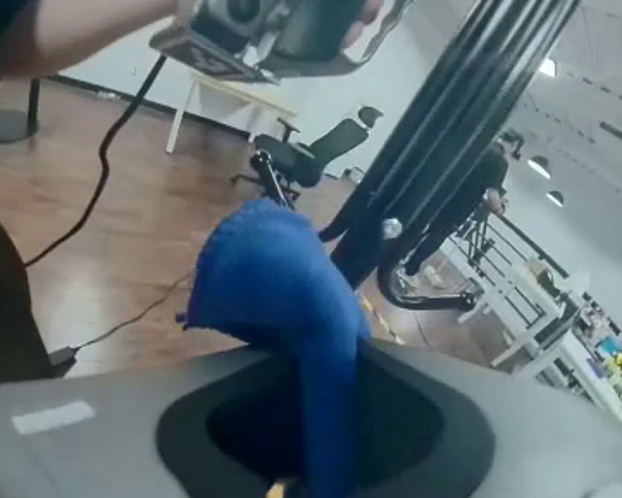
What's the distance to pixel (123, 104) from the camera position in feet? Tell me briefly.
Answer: I'd say 8.0 feet.
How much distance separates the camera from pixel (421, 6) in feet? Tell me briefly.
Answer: Estimated at 7.9 feet.
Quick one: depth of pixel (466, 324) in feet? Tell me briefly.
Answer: It's about 8.0 feet away.
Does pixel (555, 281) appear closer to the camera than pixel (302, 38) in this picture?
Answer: No
